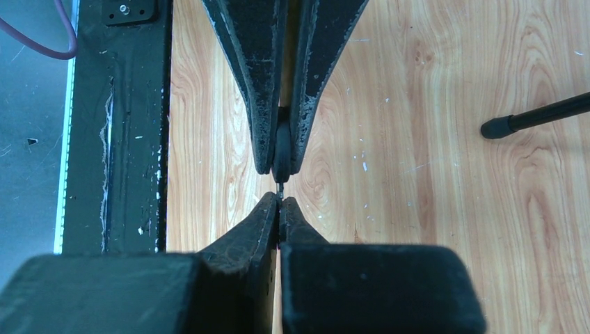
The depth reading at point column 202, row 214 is 316 mm.
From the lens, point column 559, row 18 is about 279 mm away.
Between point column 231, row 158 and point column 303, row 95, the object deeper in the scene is point column 231, row 158.
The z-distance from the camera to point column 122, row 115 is 345 mm.
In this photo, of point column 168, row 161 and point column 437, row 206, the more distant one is point column 168, row 161.
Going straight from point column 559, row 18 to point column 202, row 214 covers 397 mm.
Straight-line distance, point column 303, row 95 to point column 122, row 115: 327 mm.
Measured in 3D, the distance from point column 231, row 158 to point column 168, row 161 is 74 mm.
